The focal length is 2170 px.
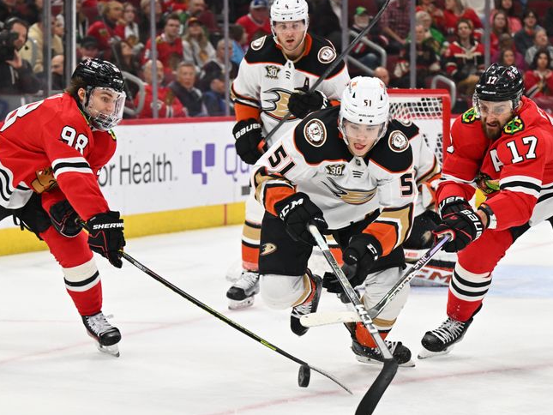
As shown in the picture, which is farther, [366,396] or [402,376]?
[402,376]

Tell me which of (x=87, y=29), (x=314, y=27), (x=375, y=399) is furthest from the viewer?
(x=314, y=27)

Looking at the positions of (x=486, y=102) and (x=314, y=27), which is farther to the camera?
(x=314, y=27)

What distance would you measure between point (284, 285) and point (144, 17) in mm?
7174

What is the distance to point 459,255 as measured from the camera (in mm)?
7162

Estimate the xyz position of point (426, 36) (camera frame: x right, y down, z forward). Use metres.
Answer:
(1.17, -1.33, 16.89)

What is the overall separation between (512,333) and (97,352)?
5.40 feet

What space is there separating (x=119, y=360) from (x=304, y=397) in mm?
1178

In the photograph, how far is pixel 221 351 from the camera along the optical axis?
7.37 m

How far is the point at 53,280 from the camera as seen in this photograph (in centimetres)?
1038

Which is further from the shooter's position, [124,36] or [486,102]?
[124,36]

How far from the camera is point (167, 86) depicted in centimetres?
1424

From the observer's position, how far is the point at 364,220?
7181 mm

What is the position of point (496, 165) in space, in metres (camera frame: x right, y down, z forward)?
(0.71, -0.14, 7.03)

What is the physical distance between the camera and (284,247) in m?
7.04

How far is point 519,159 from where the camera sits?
21.8ft

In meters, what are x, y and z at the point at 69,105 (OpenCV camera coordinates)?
(-0.65, -0.32, 6.79)

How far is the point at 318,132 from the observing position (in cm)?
662

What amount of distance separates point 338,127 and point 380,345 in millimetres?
942

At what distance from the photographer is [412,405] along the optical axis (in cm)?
595

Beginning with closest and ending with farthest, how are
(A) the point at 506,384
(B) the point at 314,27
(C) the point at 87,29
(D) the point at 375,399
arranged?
(D) the point at 375,399, (A) the point at 506,384, (C) the point at 87,29, (B) the point at 314,27

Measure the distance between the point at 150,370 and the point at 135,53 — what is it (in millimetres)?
7273

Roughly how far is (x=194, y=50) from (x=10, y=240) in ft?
10.2
